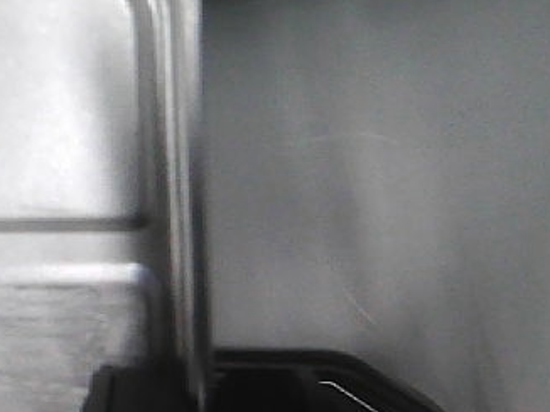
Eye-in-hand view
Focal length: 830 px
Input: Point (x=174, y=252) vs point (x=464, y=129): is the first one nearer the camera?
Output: Yes.
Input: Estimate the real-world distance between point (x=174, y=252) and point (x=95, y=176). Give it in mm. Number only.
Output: 17
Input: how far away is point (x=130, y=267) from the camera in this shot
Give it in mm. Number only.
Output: 129
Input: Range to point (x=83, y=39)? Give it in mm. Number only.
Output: 123
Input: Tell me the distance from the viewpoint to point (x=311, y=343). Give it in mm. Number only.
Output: 1038
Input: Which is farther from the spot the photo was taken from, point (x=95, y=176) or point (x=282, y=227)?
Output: point (x=282, y=227)
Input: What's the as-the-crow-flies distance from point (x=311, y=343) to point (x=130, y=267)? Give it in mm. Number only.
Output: 926
